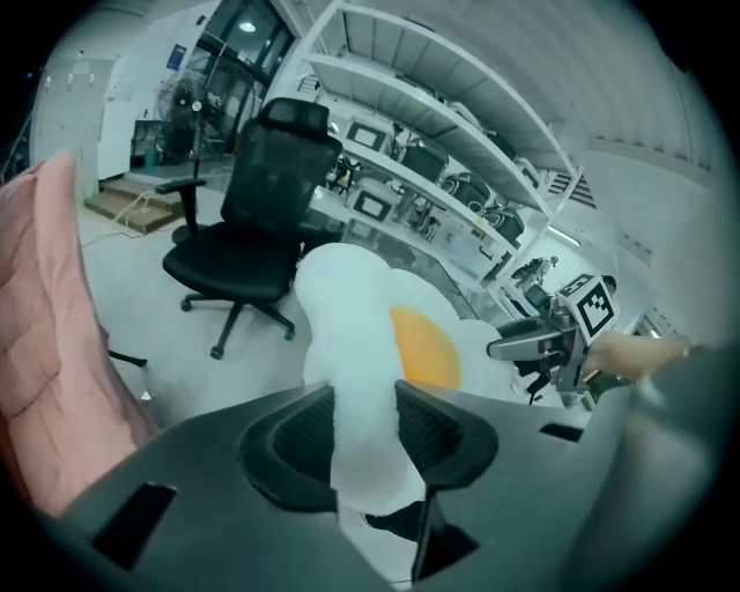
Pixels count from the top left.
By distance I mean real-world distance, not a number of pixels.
A straight line from point (500, 286) to point (443, 222) would be 76 cm long.
The picture puts the black office chair at (250, 231) at a depth of 73 cm.
Between point (443, 222) and point (359, 189), the one that comes first in depth is point (359, 189).
